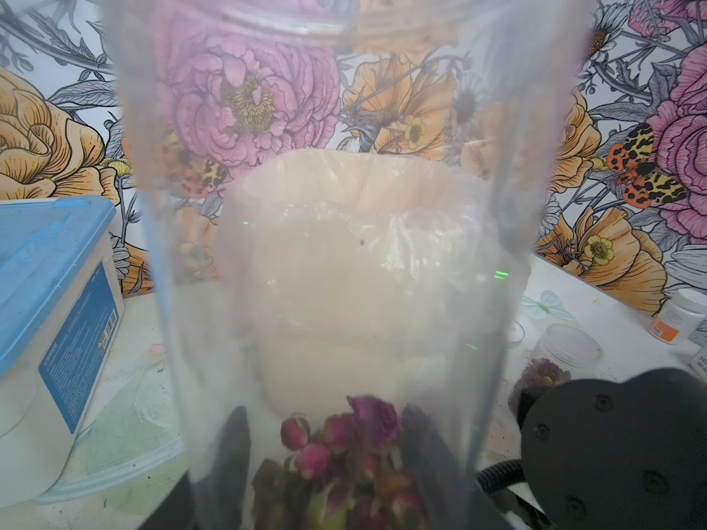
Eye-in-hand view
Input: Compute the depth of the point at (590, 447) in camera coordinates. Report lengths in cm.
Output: 13.1 cm
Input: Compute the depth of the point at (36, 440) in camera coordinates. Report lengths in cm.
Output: 24.2 cm
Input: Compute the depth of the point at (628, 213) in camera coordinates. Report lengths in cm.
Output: 68.6 cm
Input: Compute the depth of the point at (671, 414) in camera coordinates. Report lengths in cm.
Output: 11.8 cm
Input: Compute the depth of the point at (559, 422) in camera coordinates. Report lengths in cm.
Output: 14.3 cm
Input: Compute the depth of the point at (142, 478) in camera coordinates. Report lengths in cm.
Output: 29.2 cm
